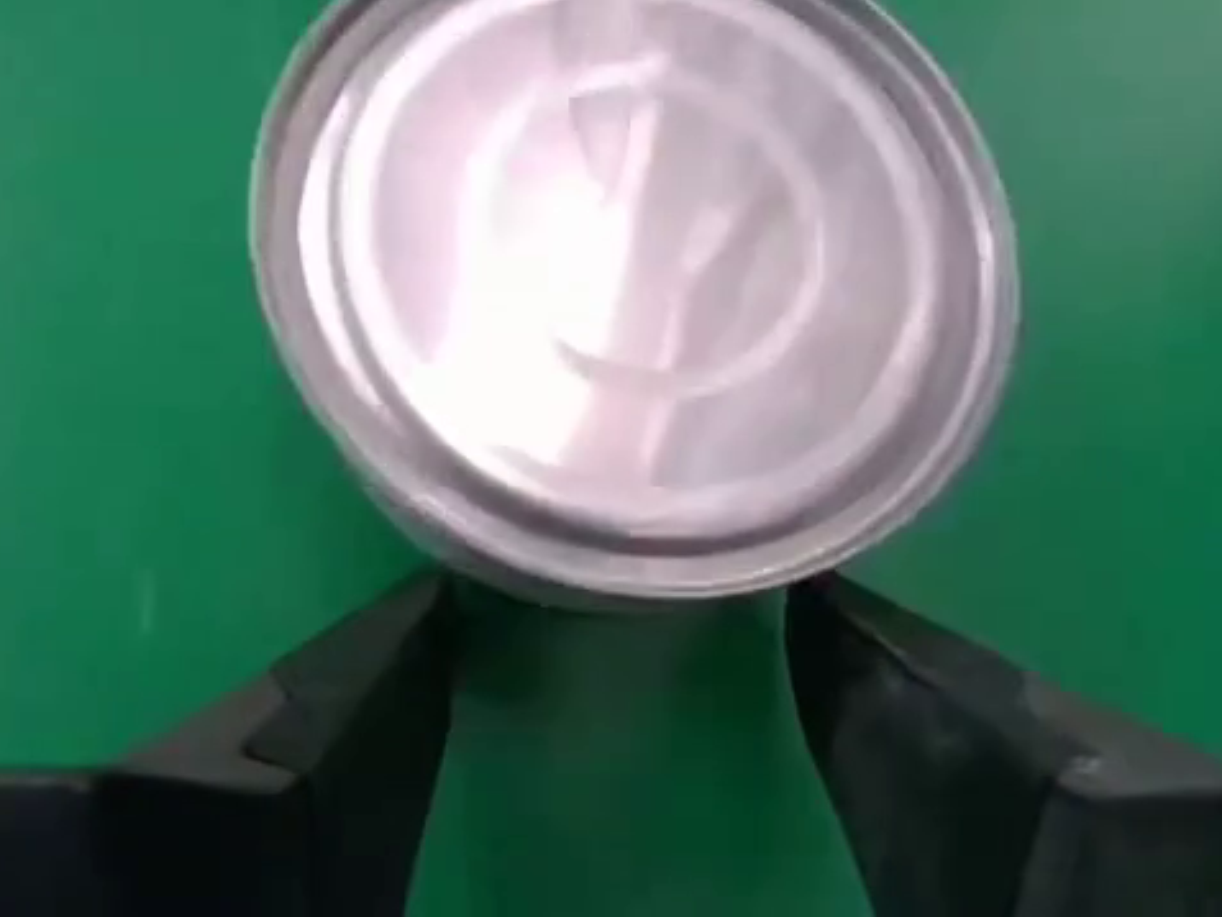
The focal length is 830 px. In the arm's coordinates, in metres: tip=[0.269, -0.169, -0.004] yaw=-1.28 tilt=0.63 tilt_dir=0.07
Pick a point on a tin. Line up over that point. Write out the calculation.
Tin: pixel (641, 277)
Going straight down, the gripper lands at: (631, 608)
Error right in the image ≈ -0.007 m
Error up in the image ≈ 0.027 m
Image right, in the arm's axes = (cos(yaw), sin(yaw)) = (cos(-1.28), sin(-1.28)) = (0.287, -0.958)
Image up, in the arm's axes = (-sin(yaw), cos(yaw)) = (0.958, 0.287)
Move = error right × image right + error up × image up = -0.007 × (0.287, -0.958) + 0.027 × (0.958, 0.287) = (0.024, 0.014) m
Target = tip + move = (0.269, -0.169) + (0.024, 0.014) = (0.293, -0.155) m
Distance to move = √(0.024² + 0.014²) = 0.028 m
Lined up before the move (within 0.02 m)? 0.028 ≥ 0.02, so no
